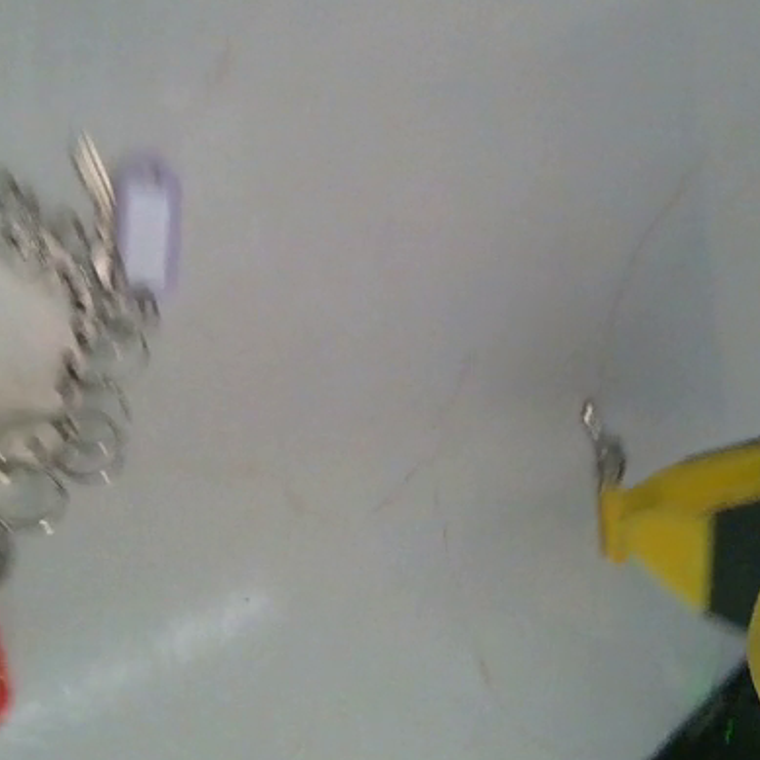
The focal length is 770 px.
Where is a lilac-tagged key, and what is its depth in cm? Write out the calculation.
Pixel: (145, 184)
Edges: (144, 153), (151, 293)
Apparent size = √((151 - 144)² + (293 - 153)²) = 140 px
Real size ≈ 4.6 cm
Distance from the camera = focal length · real size / apparent size = 770 · 4.6 / 140 = 25.3 cm
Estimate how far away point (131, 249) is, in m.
0.25
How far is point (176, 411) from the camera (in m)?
0.26
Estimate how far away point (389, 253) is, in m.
0.32
